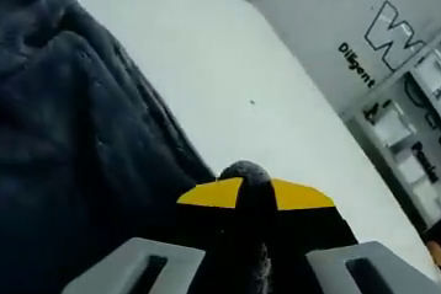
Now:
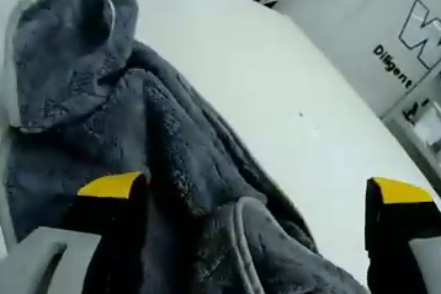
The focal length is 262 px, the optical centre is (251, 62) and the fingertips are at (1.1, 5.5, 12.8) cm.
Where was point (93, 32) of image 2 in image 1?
out of view
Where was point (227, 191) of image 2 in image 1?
[154, 171]
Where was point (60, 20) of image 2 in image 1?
out of view
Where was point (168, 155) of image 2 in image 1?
[92, 125]
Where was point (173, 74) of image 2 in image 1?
[109, 42]
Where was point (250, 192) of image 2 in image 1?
[182, 175]
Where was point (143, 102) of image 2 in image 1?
[70, 66]
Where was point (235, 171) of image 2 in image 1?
[167, 152]
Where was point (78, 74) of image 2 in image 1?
[6, 31]
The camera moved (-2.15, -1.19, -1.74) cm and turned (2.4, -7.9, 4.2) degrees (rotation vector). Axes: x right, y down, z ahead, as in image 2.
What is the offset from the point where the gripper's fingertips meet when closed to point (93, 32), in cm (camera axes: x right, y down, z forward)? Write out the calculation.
In image 1: out of view, so can't triangulate
Depth by eye ≈ 16.7 cm
Right of the camera ≈ -11.7 cm
Down from the camera ≈ -2.2 cm
From the fingertips = (right, down, depth) − fingertips = (-11.7, -2.2, 16.7) − (1.1, 5.5, 12.8) = (-12.8, -7.7, 3.9) cm
Between the fingers? no
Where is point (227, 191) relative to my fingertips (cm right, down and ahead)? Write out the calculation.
In image 1: (154, 171)
Lens distortion: too large to triangulate
Depth by eye ≈ 18.3 cm
Right of the camera ≈ -1.8 cm
Down from the camera ≈ 10.0 cm
From the fingertips = (right, down, depth) − fingertips = (-1.8, 10.0, 18.3) − (1.1, 5.5, 12.8) = (-2.9, 4.5, 5.5) cm
Between the fingers? no
